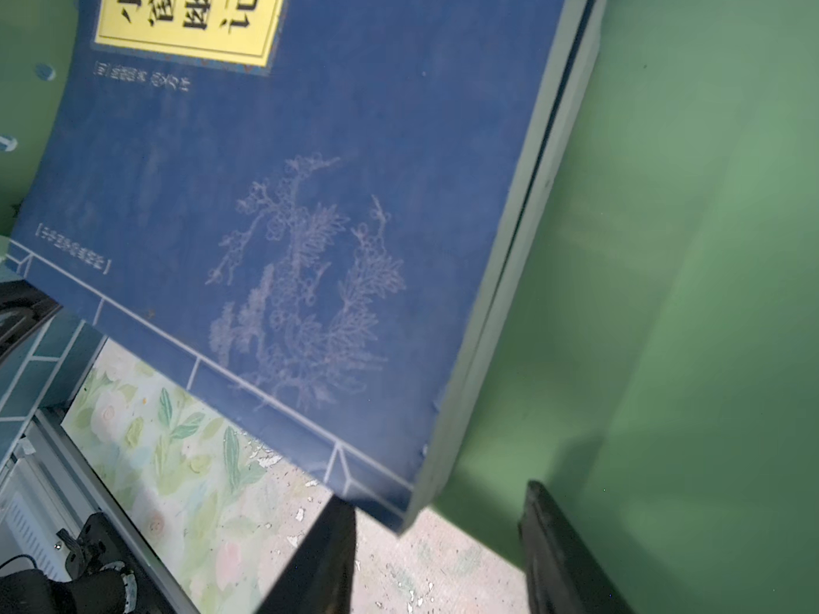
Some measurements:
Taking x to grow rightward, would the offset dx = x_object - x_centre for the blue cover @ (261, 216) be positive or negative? negative
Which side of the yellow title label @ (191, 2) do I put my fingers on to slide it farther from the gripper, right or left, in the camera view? right
